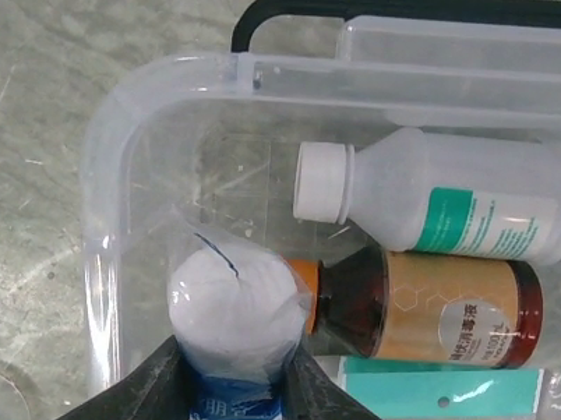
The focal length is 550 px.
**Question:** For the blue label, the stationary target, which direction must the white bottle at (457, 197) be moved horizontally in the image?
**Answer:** Left.

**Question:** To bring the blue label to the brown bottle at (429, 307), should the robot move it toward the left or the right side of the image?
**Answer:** Right.

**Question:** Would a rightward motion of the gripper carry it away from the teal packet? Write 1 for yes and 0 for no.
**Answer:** 0

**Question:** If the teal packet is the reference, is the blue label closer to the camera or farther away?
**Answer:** Closer.

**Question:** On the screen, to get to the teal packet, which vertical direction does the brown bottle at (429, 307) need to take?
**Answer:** Down.

